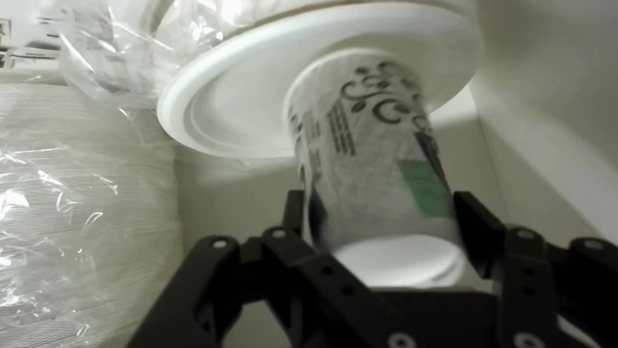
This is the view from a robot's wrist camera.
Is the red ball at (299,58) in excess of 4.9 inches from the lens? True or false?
I'd need a view that shows the red ball, and this one doesn't.
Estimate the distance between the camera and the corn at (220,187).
This photo doesn't show any corn.
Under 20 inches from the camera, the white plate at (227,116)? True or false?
true
